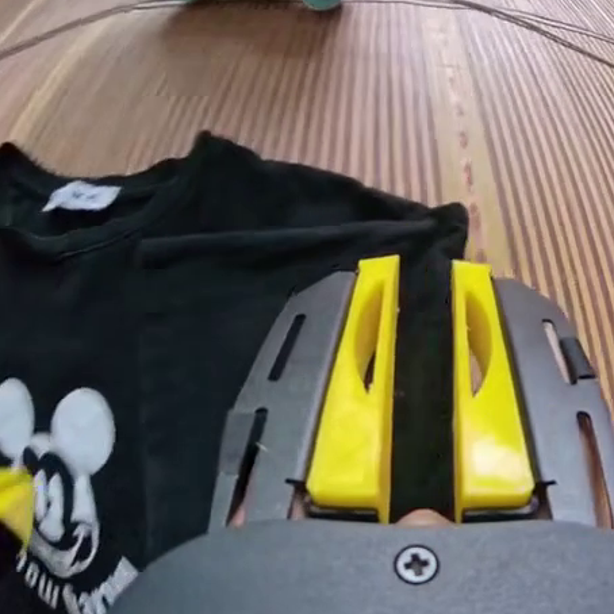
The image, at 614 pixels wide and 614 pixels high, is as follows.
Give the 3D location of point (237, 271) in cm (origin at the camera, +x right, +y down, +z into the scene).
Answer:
(-5.2, -2.6, 28.3)

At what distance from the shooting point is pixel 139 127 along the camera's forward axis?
0.367 meters

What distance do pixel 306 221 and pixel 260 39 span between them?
29.7 cm

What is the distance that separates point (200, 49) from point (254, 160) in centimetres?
23.7

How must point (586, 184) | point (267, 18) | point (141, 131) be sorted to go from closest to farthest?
point (586, 184), point (141, 131), point (267, 18)

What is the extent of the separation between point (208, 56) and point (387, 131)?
0.258 m

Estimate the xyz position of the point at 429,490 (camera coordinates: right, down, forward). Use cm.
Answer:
(6.4, 10.8, 19.9)

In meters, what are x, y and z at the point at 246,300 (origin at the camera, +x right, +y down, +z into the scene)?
(-0.043, -0.004, 0.275)

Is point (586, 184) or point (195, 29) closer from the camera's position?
point (586, 184)

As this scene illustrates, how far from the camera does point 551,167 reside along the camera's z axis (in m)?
0.290

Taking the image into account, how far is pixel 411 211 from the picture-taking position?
282 millimetres

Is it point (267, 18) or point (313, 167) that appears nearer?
point (313, 167)

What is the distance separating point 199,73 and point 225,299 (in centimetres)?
29.1

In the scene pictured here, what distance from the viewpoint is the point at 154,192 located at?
326 mm

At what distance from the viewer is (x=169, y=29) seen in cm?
44.3

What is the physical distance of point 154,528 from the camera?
0.239m

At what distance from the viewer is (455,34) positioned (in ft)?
1.265

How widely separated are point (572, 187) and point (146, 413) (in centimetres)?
40.7

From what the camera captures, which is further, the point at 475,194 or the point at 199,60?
the point at 199,60

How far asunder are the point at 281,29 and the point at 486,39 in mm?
271

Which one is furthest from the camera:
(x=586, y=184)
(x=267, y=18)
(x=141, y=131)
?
(x=267, y=18)

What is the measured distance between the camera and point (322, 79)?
368mm

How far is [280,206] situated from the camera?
0.296 m
